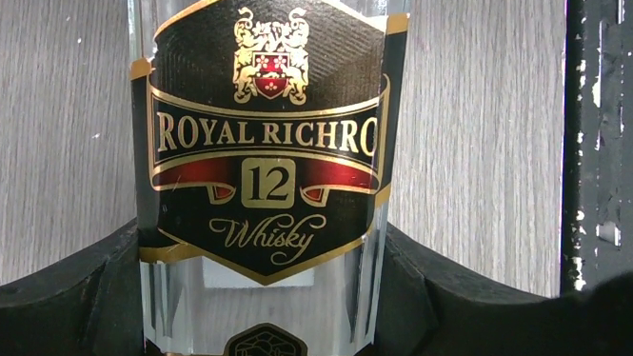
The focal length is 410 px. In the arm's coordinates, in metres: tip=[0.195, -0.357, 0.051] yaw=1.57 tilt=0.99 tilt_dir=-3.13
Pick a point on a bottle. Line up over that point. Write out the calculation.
Bottle: at (267, 127)
Spot straight below the gripper: (260, 216)
Offset right in the image ≈ 0.003 m
Offset up in the image ≈ 0.019 m
Image right, in the arm's axes = (cos(yaw), sin(yaw)) = (cos(1.57), sin(1.57)) = (0.001, 1.000)
Image up, in the arm's axes = (-sin(yaw), cos(yaw)) = (-1.000, 0.001)
Move = offset right · image right + offset up · image up = 0.003 · (0.001, 1.000) + 0.019 · (-1.000, 0.001) = (-0.019, 0.003) m
Goal = tip + move = (0.195, -0.357) + (-0.019, 0.003) = (0.176, -0.354) m
Distance to move = √((-0.019)² + 0.003²) = 0.019 m
Already lined up (within 0.02 m)? 0.019 < 0.02, so yes
